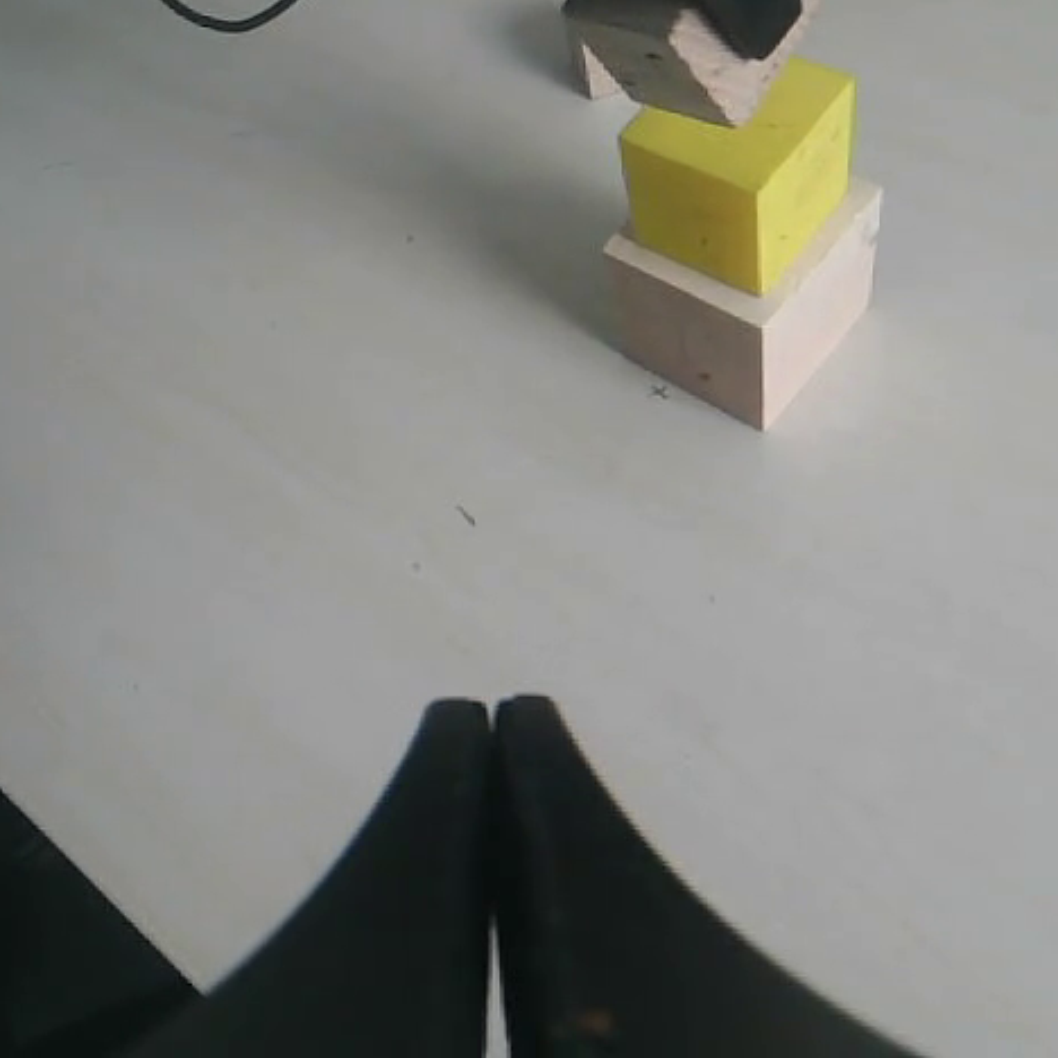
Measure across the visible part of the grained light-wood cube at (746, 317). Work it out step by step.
True size: about 11.1 cm
Edges: (622, 346), (871, 290)
Size in pixels = sqrt((871 - 622)^2 + (346 - 290)^2) = 255 px
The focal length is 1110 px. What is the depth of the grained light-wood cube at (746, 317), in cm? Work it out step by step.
Depth = focal length * true size / size in pixels = 1110 * 11.1 / 255 = 48.3 cm
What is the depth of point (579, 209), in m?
0.580
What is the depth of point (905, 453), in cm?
47.5
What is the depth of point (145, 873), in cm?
45.9
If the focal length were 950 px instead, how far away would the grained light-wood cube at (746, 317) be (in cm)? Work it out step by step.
Depth = focal length * true size / size in pixels = 950 * 11.1 / 255 = 41.4 cm
